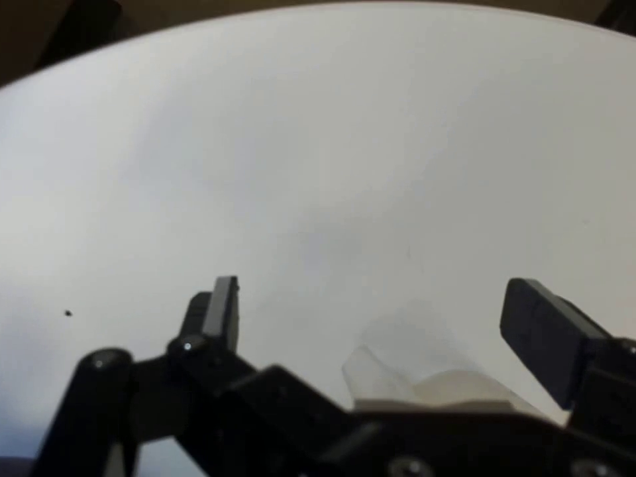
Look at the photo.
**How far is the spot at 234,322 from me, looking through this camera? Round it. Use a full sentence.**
The range from the camera to the spot at 234,322 is 0.13 metres.

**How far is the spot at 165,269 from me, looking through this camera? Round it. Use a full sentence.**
The range from the camera to the spot at 165,269 is 0.23 metres.

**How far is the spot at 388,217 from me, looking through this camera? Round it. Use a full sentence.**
The range from the camera to the spot at 388,217 is 0.25 metres.

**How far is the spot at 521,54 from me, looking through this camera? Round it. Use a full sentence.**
The range from the camera to the spot at 521,54 is 0.24 metres.

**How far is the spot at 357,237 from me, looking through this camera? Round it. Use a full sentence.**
The range from the camera to the spot at 357,237 is 0.25 metres.

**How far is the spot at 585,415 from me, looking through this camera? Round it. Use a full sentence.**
The range from the camera to the spot at 585,415 is 0.09 metres.

